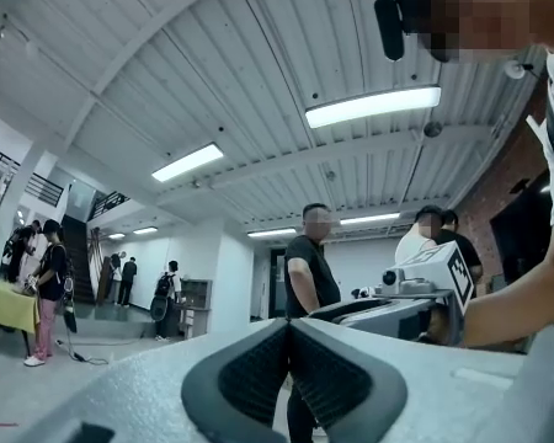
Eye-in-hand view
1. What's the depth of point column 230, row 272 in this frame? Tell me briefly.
4.31 m from the camera.
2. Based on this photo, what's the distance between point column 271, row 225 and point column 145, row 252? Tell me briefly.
My estimate is 3.76 m.
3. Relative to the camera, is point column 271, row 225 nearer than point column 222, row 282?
no
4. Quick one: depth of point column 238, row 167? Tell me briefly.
The depth is 2.86 m.
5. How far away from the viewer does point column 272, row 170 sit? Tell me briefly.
It's about 2.63 m away.
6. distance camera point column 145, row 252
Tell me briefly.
I'd estimate 4.79 m.
